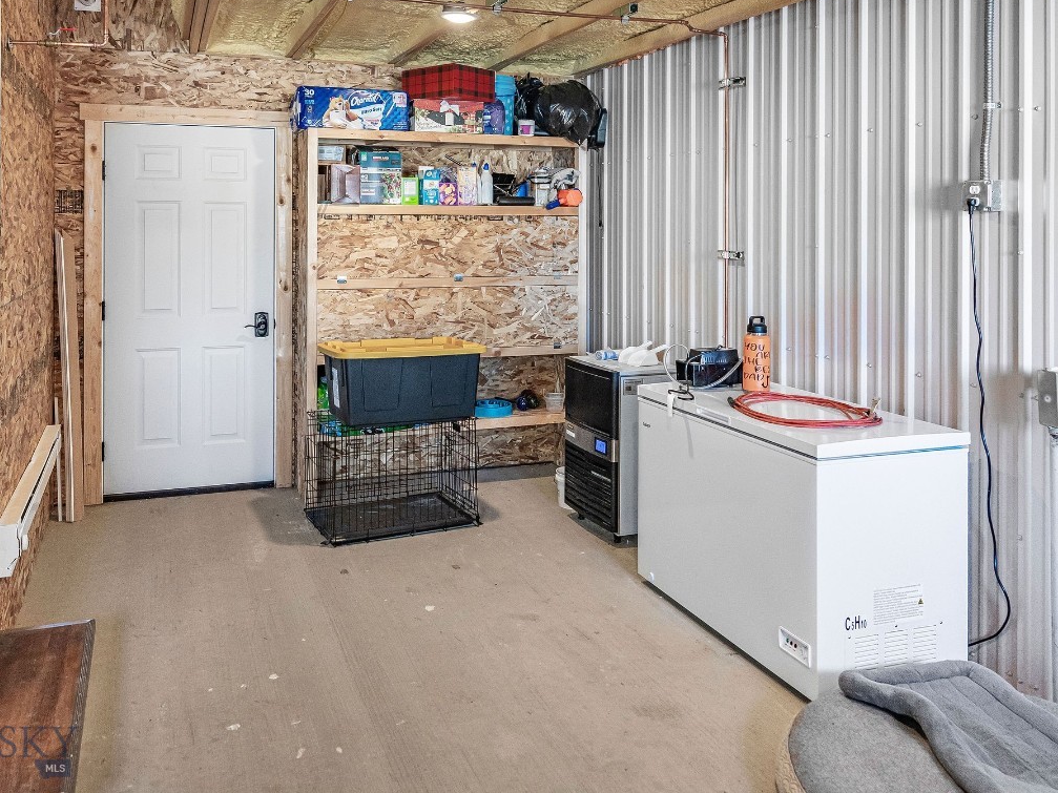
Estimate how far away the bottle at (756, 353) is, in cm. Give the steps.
Opposite edges: (757, 315), (756, 391)
Physical size ≈ 29.5 cm
Size in the image = √((757 − 756)² + (391 − 315)²) = 76 px
Focal length ≈ 810 px
Distance = focal length × physical size ÷ size in the image = 810 × 29.5 ÷ 76 = 314.4 cm
